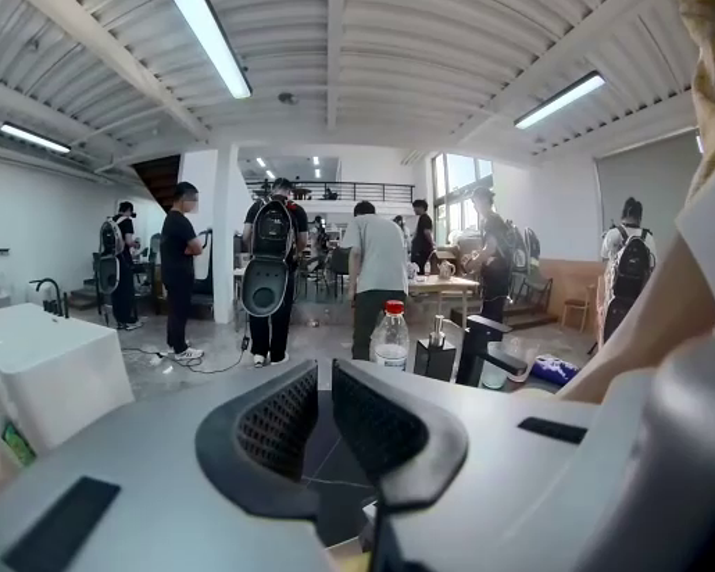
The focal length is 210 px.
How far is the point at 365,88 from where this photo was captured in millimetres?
1834

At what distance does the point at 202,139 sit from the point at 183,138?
40.2cm

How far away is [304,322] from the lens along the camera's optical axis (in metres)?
3.128

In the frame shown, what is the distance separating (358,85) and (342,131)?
2.810 ft

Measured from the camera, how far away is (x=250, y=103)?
1.912m

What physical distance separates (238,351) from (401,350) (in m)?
2.317

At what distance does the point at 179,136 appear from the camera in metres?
2.172

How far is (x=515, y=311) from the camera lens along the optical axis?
11.009ft

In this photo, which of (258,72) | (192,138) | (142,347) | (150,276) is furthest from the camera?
(150,276)

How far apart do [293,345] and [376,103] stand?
129.57 inches

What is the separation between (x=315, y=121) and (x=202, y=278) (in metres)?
3.371

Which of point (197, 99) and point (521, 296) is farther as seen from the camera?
point (521, 296)

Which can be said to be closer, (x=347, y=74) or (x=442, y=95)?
(x=347, y=74)

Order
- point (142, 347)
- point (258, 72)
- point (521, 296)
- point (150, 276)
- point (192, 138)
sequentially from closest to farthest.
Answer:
1. point (258, 72)
2. point (142, 347)
3. point (192, 138)
4. point (150, 276)
5. point (521, 296)

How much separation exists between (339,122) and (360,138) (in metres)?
0.399

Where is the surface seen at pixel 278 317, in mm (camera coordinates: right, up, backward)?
(-750, -312, -1929)

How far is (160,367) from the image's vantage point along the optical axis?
1.523 meters

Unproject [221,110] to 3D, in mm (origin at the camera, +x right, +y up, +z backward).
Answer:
(-1817, 2391, -1915)

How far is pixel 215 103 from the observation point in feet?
5.728

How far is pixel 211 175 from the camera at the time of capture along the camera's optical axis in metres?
2.947

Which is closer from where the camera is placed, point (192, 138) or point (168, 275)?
point (168, 275)

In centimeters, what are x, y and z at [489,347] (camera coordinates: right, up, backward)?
(32.7, -15.7, -48.8)

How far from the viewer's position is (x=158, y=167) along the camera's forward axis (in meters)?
2.608
